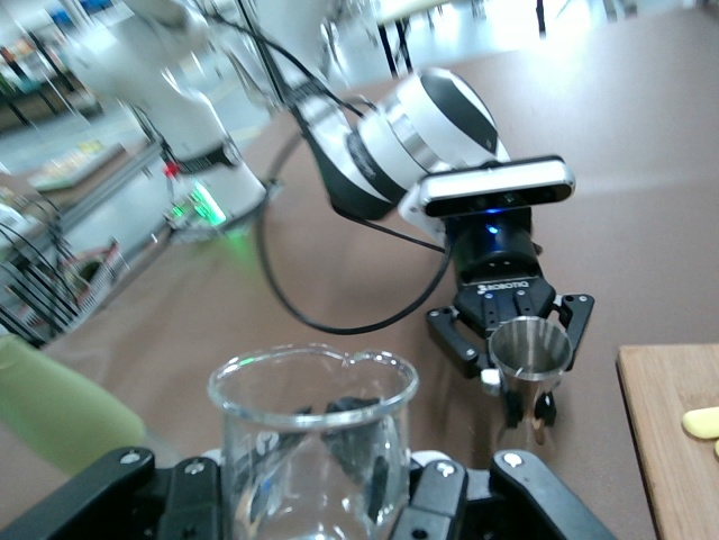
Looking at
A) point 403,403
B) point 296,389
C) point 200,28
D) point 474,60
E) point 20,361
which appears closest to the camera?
point 403,403

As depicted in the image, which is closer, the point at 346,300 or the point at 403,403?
the point at 403,403

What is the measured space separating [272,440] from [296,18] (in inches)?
19.48

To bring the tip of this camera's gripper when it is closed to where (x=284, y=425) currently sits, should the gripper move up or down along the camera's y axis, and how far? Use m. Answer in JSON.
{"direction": "up", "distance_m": 0.024}

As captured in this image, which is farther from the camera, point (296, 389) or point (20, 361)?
point (20, 361)

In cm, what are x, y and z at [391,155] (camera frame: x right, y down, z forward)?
(2.9, -11.5, 43.2)

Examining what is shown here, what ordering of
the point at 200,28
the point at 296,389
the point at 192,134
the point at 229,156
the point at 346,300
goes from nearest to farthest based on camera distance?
the point at 296,389 → the point at 346,300 → the point at 200,28 → the point at 192,134 → the point at 229,156

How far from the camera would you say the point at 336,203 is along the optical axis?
0.50 m

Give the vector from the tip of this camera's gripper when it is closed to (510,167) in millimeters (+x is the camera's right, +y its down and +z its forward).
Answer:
(125, -141, 170)

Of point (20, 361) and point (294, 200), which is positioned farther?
point (294, 200)

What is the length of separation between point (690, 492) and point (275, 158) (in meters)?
1.03

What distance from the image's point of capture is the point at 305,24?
1.570 ft

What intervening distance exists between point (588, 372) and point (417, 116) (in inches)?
11.55

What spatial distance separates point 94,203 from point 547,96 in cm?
143.2

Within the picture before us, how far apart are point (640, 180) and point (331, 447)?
2.164ft

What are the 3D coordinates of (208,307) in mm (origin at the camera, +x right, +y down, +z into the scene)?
(-248, 57, 699)

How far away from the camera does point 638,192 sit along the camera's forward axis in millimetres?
586

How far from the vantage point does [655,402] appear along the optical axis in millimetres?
357

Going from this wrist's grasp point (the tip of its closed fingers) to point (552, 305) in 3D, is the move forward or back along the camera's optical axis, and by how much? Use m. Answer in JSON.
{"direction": "forward", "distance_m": 0.168}

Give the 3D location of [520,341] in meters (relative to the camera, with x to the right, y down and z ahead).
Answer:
(0.105, 0.046, 0.289)

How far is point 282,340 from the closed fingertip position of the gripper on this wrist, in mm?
435

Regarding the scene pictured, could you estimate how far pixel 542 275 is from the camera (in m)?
0.35

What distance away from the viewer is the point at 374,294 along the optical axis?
1.969ft

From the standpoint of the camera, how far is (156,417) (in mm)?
545

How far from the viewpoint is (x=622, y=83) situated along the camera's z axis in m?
0.83

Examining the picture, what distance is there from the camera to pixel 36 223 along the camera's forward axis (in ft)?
4.38

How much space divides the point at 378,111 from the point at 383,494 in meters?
0.41
